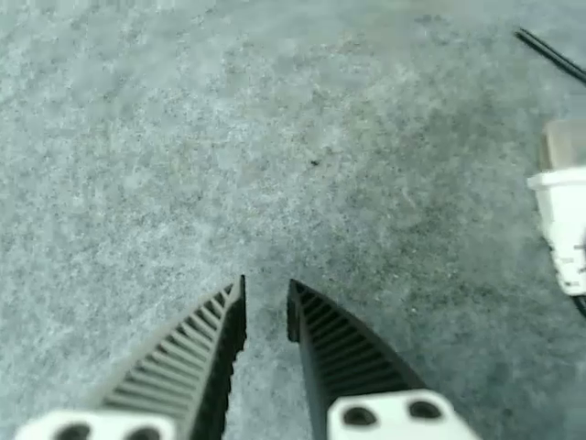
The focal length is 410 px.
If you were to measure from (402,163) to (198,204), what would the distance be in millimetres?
72

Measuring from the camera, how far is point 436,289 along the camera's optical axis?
12.8cm

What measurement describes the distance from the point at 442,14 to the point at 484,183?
0.07m

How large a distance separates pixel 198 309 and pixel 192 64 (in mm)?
101

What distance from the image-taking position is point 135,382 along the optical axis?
3.31 inches

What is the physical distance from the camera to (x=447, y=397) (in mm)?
120

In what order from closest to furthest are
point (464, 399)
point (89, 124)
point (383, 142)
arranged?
1. point (464, 399)
2. point (383, 142)
3. point (89, 124)

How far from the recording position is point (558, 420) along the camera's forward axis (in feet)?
0.37

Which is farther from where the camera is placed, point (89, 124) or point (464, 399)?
point (89, 124)

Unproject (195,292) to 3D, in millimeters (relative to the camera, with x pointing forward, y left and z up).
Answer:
(140, 33, -25)

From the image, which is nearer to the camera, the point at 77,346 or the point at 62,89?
the point at 77,346

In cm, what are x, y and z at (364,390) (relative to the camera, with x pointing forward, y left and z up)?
(8.2, -1.4, -3.3)

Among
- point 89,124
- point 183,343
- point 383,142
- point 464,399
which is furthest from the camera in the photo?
point 89,124

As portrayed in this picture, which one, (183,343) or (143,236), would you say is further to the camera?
(143,236)

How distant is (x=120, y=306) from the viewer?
144 millimetres

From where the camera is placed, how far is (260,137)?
0.490 ft

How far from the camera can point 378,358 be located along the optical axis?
0.09 metres

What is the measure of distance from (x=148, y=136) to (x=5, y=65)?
0.265 feet

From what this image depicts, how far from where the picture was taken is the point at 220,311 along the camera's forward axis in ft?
0.35

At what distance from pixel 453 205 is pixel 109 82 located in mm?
139

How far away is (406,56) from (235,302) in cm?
10.4

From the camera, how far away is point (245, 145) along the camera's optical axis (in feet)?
0.49

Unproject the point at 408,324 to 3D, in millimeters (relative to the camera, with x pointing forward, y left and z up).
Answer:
(127, -35, -32)
